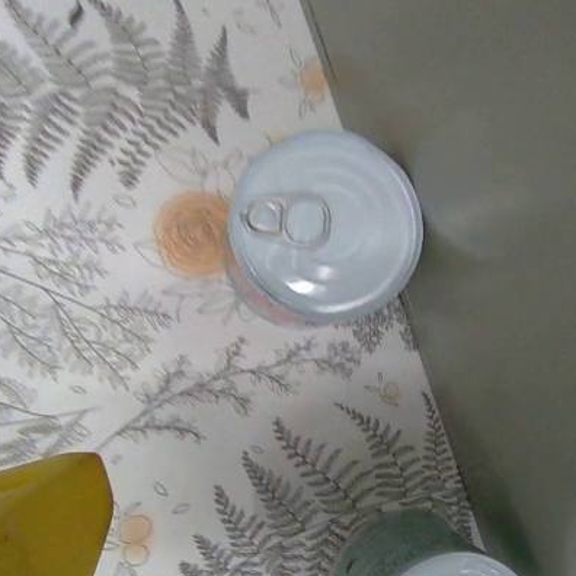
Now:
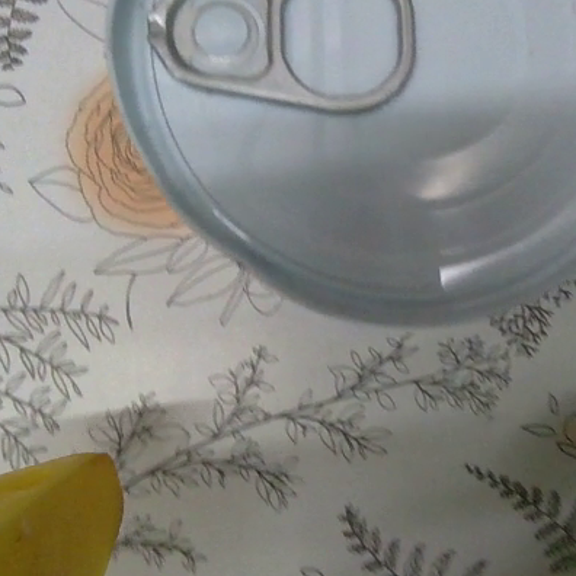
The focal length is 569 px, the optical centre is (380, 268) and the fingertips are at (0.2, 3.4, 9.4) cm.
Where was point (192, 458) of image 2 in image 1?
[203, 388]
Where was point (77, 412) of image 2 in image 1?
[148, 361]
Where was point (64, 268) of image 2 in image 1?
[147, 289]
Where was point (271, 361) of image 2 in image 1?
[246, 344]
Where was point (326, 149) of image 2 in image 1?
[292, 260]
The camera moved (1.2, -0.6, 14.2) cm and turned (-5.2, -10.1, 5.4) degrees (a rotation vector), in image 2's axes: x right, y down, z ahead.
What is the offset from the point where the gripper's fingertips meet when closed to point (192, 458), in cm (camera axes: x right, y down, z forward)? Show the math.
In image 1: (203, 388)
Lens distortion: small
With the camera's turn undone = (203, 388) rotated by (5.2, 10.1, -5.4) degrees = (319, 342)
Parallax in x = 319 - 192 = 127 px
Pixels from centre = 319 - 380 = -61 px
Depth = (focal length · move right - pixels from centre · move ahead) / parallax = (569 · 1.2 - (-61) · 14.2) / 127 = (682.8 - (-866.2)) / 127 = 1549 / 127 = 12.2 cm
Right of the camera = (x - centre x) · depth / focal length = (192 - 380) · 12.2 / 569 = -4.0 cm
Down from the camera = (y - centre y) · depth / focal length = (458 - 268) · 12.2 / 569 = 4.1 cm
From the fingertips = (right, down, depth) - fingertips = (-4.0, 4.1, 12.2) - (0.2, 3.4, 9.4) = (-4.2, 0.7, 2.8) cm
If I closed now, would that point be between the fingertips? no
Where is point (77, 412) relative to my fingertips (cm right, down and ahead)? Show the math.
In image 1: (148, 361)
Lens distortion: small
With the camera's turn undone = (148, 361) rotated by (5.2, 10.1, -5.4) degrees = (267, 321)
Parallax in x = 267 - 77 = 190 px
Pixels from centre = 267 - 380 = -113 px
Depth = (focal length · move right - pixels from centre · move ahead) / parallax = (569 · 1.2 - (-113) · 14.2) / 190 = (682.8 - (-1604.6)) / 190 = 2287.4 / 190 = 12.0 cm
Right of the camera = (x - centre x) · depth / focal length = (77 - 380) · 12.0 / 569 = -6.4 cm
Down from the camera = (y - centre y) · depth / focal length = (412 - 268) · 12.0 / 569 = 3.0 cm
From the fingertips = (right, down, depth) - fingertips = (-6.4, 3.0, 12.0) - (0.2, 3.4, 9.4) = (-6.6, -0.4, 2.6) cm
If I closed now, would that point be between the fingertips? no
